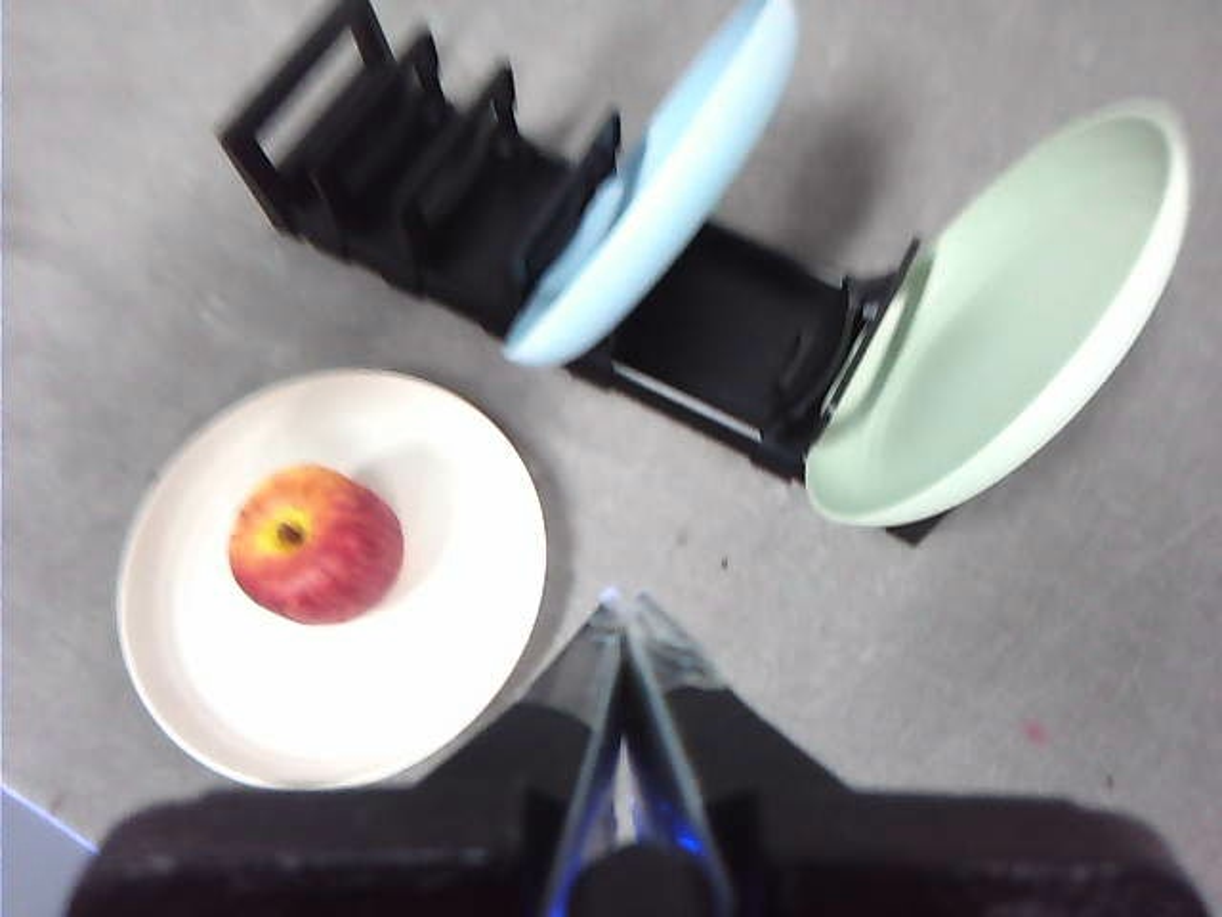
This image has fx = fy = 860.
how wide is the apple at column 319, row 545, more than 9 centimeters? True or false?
False
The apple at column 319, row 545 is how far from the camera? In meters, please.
Roughly 0.366 meters
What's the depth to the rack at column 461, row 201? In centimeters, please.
Roughly 48.9 centimeters
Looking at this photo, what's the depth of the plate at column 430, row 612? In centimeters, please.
Roughly 42.2 centimeters
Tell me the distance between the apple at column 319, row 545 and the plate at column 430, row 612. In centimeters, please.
Roughly 7.6 centimeters
